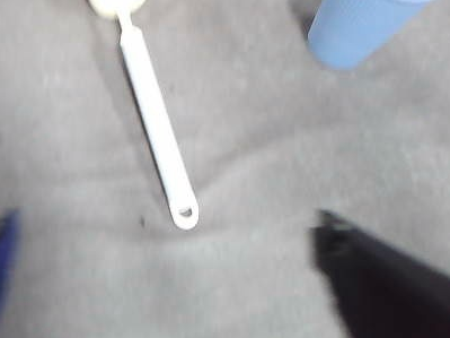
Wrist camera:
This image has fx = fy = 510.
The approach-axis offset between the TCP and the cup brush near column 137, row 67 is 28.9 cm.
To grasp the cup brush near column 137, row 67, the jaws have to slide left.
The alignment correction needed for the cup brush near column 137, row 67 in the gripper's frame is 2.5 cm left and 2.9 cm down.
